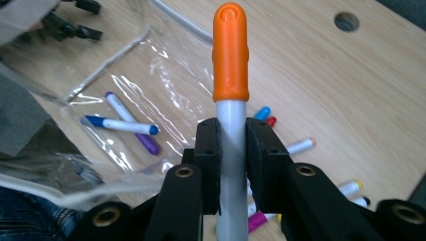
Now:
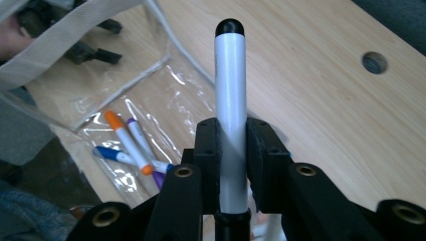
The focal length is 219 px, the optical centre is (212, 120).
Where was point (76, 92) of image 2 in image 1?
[62, 70]
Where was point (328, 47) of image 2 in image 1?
[301, 11]
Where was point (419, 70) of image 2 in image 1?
[389, 26]
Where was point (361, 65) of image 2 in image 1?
[333, 25]
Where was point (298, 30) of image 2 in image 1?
out of view
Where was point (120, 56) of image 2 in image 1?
[100, 33]
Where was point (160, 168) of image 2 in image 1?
[144, 130]
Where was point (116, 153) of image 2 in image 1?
[101, 120]
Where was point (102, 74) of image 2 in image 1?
[85, 51]
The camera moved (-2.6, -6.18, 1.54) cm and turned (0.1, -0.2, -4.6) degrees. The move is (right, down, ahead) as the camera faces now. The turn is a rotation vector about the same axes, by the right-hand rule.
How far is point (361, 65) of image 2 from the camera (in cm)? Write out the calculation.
In image 1: (333, 25)
Lens distortion: small
Without the rotation = (333, 25) rotated by (-0.1, 0.2, 4.6) degrees = (341, 35)
Shift in y = 35 - 65 = -30 px
Pixels from centre = 35 - 120 = -85 px
Depth = (focal length · move down - pixels from centre · move ahead) / shift = (219 · (-6.18) - (-85) · 1.54) / (-30) = (-1353.42 - (-130.9)) / (-30) = -1222.52 / (-30) = 40.8 cm
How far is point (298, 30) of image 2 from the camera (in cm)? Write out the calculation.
In image 1: out of view, so can't triangulate
Depth by eye ≈ 42.3 cm
